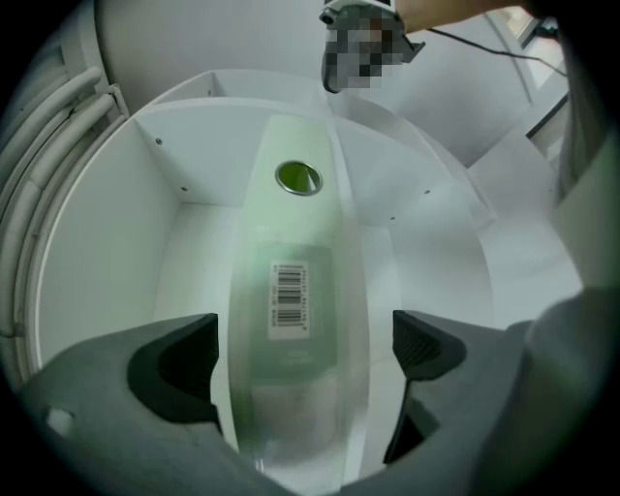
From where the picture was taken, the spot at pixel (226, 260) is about 27.9cm away.
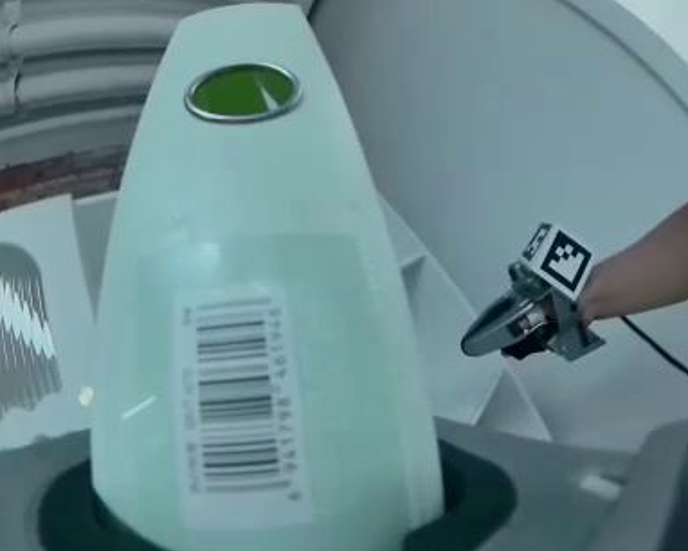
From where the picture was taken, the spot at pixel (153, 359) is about 5.5cm away.
